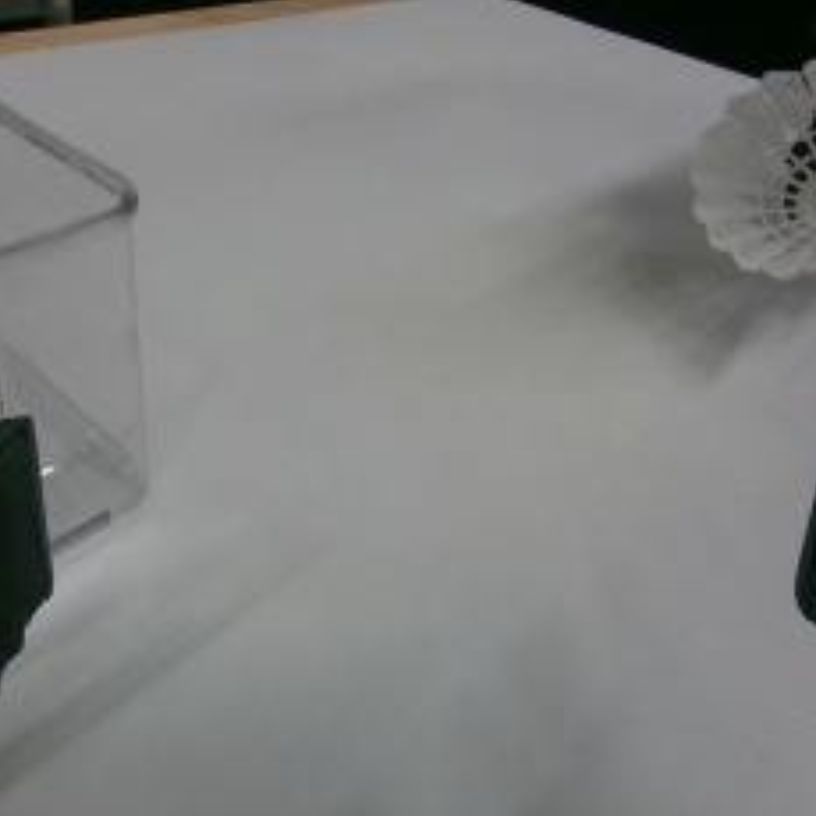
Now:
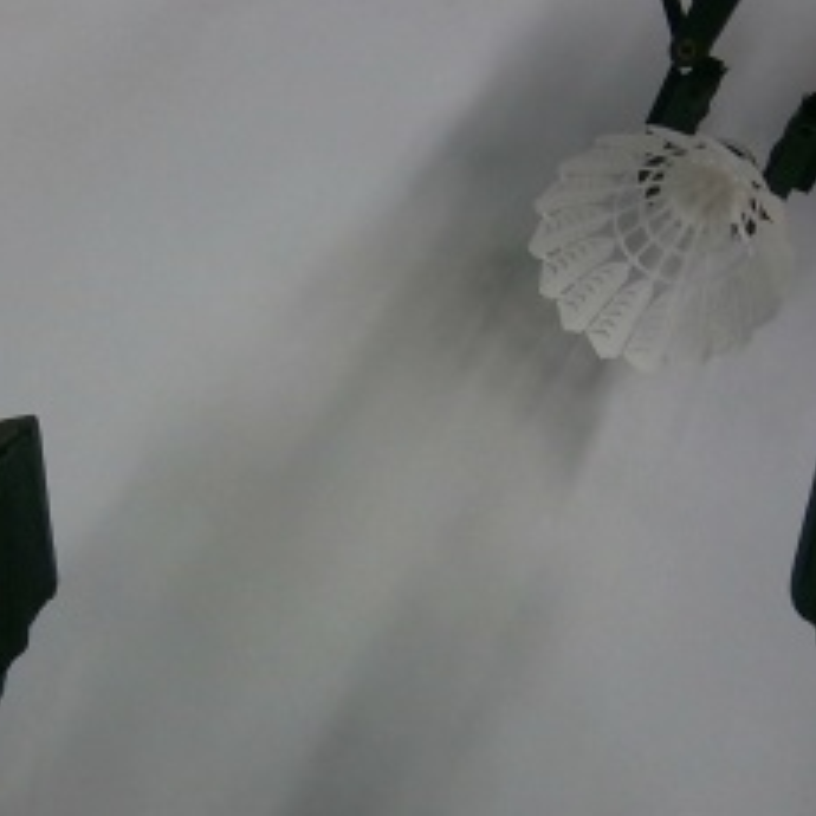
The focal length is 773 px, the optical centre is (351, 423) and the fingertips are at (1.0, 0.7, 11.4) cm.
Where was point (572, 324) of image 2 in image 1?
[719, 244]
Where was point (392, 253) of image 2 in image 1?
[554, 230]
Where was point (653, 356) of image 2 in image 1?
[789, 270]
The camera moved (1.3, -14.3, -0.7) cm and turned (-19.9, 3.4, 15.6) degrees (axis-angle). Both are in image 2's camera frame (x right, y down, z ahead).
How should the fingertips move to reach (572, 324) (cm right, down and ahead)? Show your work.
In image 1: (719, 244)
Lens distortion: small
Without the rotation = (719, 244) rotated by (19.9, -3.4, -15.6) degrees = (615, -174)
Shift in y = -174 − 324 = -498 px
Pixels from centre = -174 − 423 = -597 px
Depth = (focal length × move down − pixels from centre × move ahead) ÷ shift = (773 × (-14.3) − (-597) × (-0.7)) ÷ (-498) = (-11053.9 − 417.9) ÷ (-498) = -11471.8 ÷ (-498) = 23.0 cm
Right of the camera = (x − centre x) × depth ÷ focal length = (572 − 351) × 23.0 ÷ 773 = 6.6 cm
Down from the camera = (y − centre y) × depth ÷ focal length = (324 − 423) × 23.0 ÷ 773 = -2.9 cm
From the fingertips = (right, down, depth) − fingertips = (6.6, -2.9, 23.0) − (1.0, 0.7, 11.4) = (5.6, -3.6, 11.6) cm
Between the fingers? no
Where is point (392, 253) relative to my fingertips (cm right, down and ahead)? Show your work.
In image 1: (554, 230)
Lens distortion: small
Without the rotation = (554, 230) rotated by (19.9, -3.4, -15.6) degrees = (428, -142)
Shift in y = -142 − 253 = -395 px
Pixels from centre = -142 − 423 = -565 px
Depth = (focal length × move down − pixels from centre × move ahead) ÷ shift = (773 × (-14.3) − (-565) × (-0.7)) ÷ (-395) = (-11053.9 − 395.5) ÷ (-395) = -11449.4 ÷ (-395) = 29.0 cm
Right of the camera = (x − centre x) × depth ÷ focal length = (392 − 351) × 29.0 ÷ 773 = 1.5 cm
Down from the camera = (y − centre y) × depth ÷ focal length = (253 − 423) × 29.0 ÷ 773 = -6.4 cm
From the fingertips = (right, down, depth) − fingertips = (1.5, -6.4, 29.0) − (1.0, 0.7, 11.4) = (0.5, -7.1, 17.6) cm
Between the fingers? no
